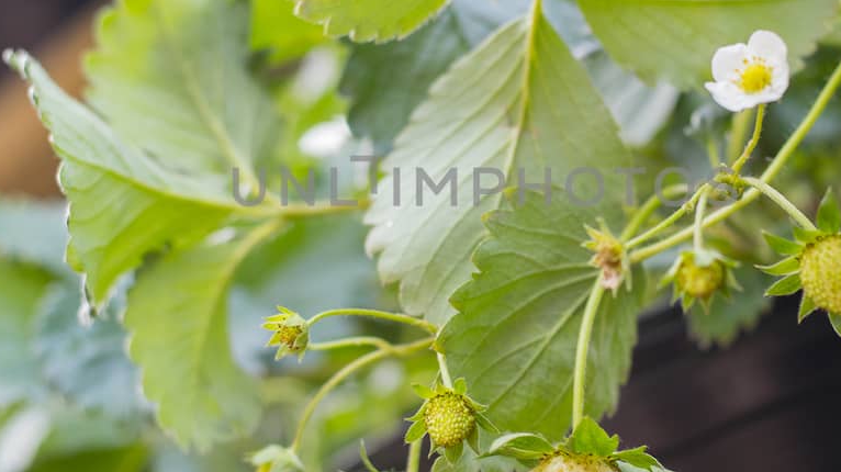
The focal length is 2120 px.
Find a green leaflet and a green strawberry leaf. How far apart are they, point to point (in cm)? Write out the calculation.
Green leaflet: at (485, 155), depth ≈ 45.8 cm
Green strawberry leaf: at (156, 120), depth ≈ 52.9 cm
Offset across the image ≈ 8.3 cm
Depth offset = 52.9 - 45.8 = 7.1 cm
Straight-line distance = √(offset across the image² + depth offset²) = √(8.3² + 7.1²) = 10.9 cm
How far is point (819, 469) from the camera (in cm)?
53.1
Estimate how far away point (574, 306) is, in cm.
44.2
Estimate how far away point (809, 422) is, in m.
0.53
